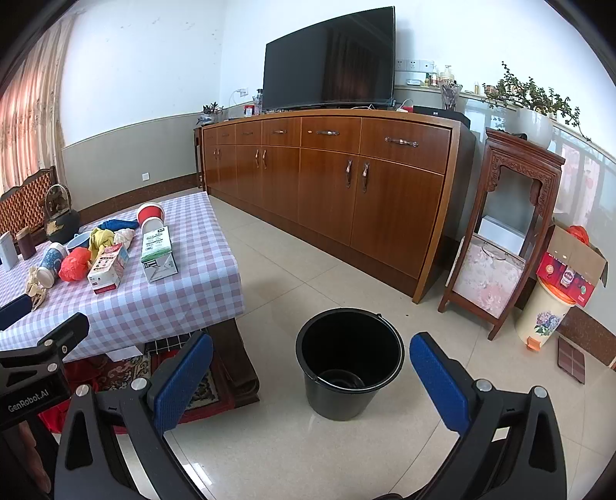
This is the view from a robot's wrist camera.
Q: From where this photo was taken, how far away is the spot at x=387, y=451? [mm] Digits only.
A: 453
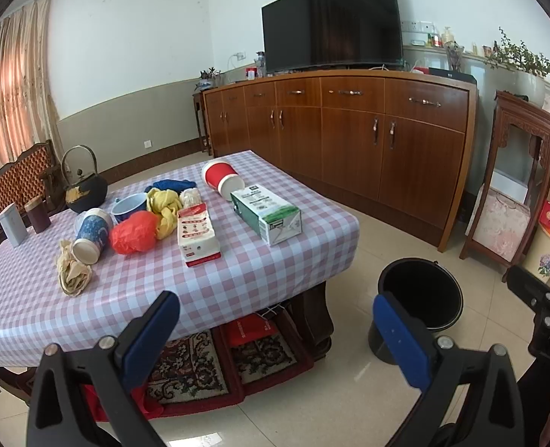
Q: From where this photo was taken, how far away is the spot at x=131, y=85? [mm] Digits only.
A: 1899
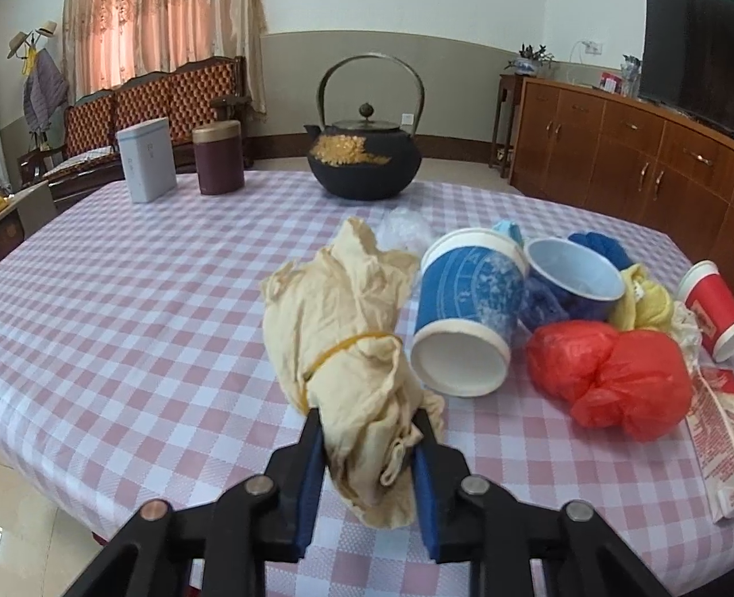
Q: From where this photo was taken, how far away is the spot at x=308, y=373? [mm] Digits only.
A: 112
